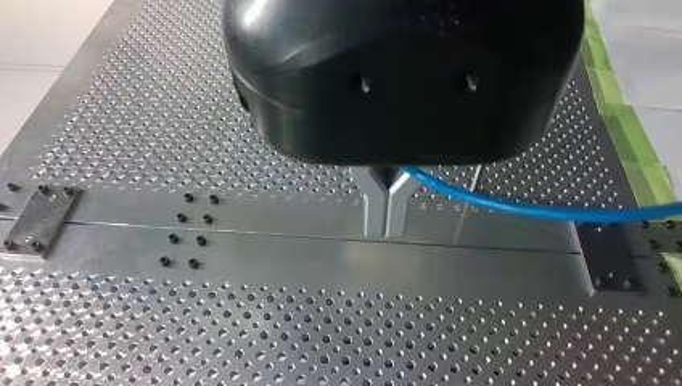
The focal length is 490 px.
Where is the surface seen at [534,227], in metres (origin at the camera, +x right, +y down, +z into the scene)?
(0.214, 0.022, 0.558)

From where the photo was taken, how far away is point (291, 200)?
1.900 ft

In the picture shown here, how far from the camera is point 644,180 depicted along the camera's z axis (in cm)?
60.7

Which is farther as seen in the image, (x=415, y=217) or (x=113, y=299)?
(x=415, y=217)

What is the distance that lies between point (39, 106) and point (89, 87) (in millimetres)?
71

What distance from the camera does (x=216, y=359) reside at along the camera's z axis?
1.488ft

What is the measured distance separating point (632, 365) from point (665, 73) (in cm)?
52.5

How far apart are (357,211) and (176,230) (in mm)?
206

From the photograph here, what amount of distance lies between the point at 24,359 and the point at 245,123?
0.37m

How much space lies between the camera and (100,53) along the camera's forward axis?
2.503ft

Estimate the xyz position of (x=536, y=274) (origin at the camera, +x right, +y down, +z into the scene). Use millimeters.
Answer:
(201, 70, 518)

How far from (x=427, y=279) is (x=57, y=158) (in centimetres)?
48.1

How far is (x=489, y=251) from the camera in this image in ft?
1.76

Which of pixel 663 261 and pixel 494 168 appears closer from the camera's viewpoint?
pixel 663 261

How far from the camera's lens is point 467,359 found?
0.46 meters

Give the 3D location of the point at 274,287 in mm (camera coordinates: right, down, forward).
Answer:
(-74, 81, 503)

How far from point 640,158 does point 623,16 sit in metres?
0.38

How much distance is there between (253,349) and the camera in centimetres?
46.0

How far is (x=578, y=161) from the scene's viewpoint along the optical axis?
626 mm

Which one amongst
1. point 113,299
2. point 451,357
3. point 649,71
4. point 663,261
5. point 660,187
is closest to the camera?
point 451,357

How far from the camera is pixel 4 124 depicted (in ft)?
2.19

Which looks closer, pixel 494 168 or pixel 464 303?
pixel 464 303

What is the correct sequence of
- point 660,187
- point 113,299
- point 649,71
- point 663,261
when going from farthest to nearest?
1. point 649,71
2. point 660,187
3. point 663,261
4. point 113,299
